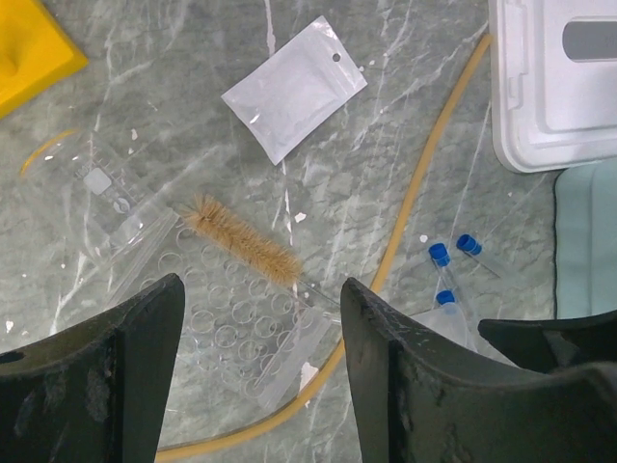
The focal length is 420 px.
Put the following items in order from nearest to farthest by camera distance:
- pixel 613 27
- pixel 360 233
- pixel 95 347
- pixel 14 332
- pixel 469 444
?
pixel 469 444 → pixel 95 347 → pixel 14 332 → pixel 360 233 → pixel 613 27

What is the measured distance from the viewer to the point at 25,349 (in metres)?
0.078

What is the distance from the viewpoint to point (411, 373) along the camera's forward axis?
7.3 cm

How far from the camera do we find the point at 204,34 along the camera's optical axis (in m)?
0.274

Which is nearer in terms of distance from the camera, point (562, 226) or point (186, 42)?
point (186, 42)

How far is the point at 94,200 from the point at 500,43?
1.106ft

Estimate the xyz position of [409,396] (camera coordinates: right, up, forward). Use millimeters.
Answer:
(18, -29, 75)

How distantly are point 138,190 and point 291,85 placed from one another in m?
0.129

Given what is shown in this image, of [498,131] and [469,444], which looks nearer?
[469,444]

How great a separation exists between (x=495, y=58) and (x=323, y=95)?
0.161 metres

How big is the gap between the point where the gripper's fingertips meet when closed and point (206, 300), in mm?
157

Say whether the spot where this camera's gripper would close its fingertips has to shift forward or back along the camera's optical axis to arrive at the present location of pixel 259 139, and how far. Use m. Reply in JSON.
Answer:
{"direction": "forward", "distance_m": 0.140}

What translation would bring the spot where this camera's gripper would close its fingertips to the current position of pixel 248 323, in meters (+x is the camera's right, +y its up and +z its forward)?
(-0.028, -0.050, 0.157)

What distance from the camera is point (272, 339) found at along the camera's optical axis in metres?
0.314

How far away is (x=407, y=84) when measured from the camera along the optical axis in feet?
1.099

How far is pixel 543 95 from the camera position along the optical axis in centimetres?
36.6

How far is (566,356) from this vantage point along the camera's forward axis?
25.8 centimetres

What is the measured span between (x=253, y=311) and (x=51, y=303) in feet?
0.442

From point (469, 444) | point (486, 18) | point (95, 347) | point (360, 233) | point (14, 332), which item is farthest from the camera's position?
point (486, 18)

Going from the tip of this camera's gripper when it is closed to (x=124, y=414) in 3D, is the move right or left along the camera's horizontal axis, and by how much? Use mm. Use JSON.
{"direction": "left", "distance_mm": 24}

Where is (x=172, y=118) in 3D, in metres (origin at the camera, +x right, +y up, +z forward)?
(-0.091, 0.075, 0.271)

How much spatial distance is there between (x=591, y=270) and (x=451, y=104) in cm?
18.4

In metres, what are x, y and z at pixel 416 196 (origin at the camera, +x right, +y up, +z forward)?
(0.088, 0.029, 0.349)

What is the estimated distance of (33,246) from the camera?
0.813 feet

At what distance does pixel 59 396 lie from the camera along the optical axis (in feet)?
0.202

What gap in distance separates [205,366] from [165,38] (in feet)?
0.745
